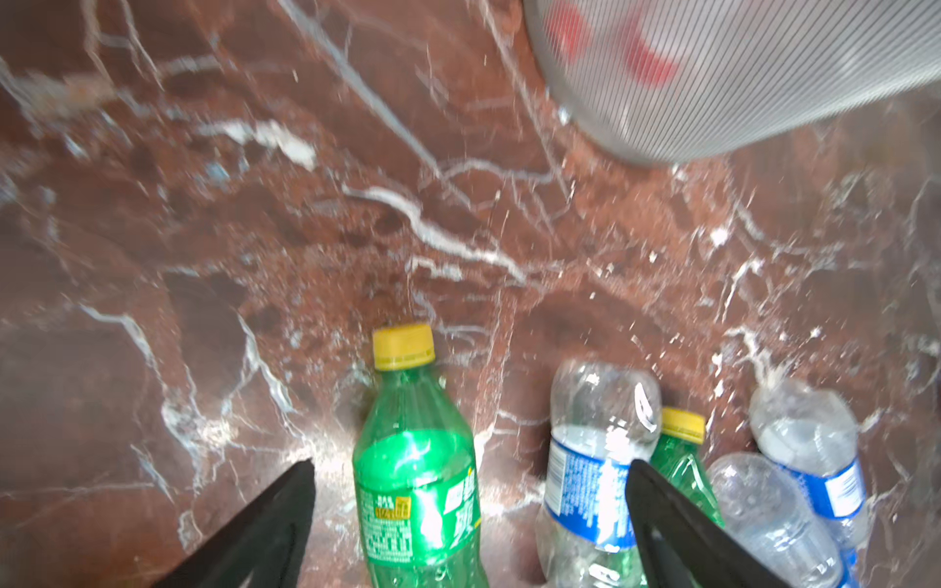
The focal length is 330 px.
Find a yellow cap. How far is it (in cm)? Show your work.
Pixel: (403, 346)
Edges: (373, 351), (433, 343)
Span in pixels = sqrt((433 - 373)^2 + (351 - 343)^2) = 61 px
True span: about 2.9 cm
Distance = focal length * true span / span in pixels = 330 * 2.9 / 61 = 15.7 cm
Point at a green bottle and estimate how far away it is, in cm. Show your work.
Pixel: (413, 454)
Edges: (353, 466), (474, 453)
Span in pixels = sqrt((474 - 353)^2 + (466 - 453)^2) = 122 px
True span: about 5.6 cm
Distance = focal length * true span / span in pixels = 330 * 5.6 / 122 = 15.1 cm
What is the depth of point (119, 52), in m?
0.159
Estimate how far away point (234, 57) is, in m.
0.174
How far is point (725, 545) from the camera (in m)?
0.063
